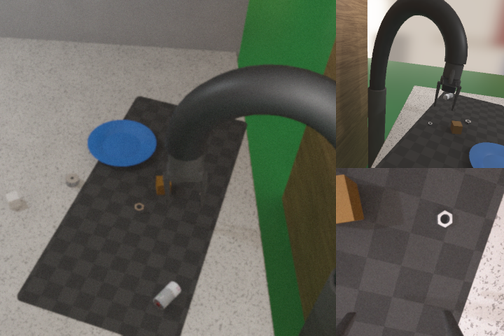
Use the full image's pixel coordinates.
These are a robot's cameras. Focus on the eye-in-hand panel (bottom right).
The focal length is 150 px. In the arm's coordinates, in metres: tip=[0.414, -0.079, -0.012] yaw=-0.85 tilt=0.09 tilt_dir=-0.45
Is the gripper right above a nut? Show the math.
Nut: pixel (448, 220)
Going straight down, the gripper lands at: (399, 289)
Offset right in the picture ≈ 0.045 m
Offset up in the picture ≈ 0.065 m
Picture right, in the arm's axes = (cos(yaw), sin(yaw)) = (cos(-0.85), sin(-0.85)) = (0.660, -0.751)
Picture up, in the arm's axes = (-sin(yaw), cos(yaw)) = (0.751, 0.660)
Move = offset right × picture right + offset up × picture up = 0.045 × (0.660, -0.751) + 0.065 × (0.751, 0.660) = (0.079, 0.009) m
Goal = tip + move = (0.414, -0.079) + (0.079, 0.009) = (0.493, -0.070) m
Distance to move = √(0.079² + 0.009²) = 0.080 m
Lined up (within 0.02 m)? 0.080 ≥ 0.02, so no
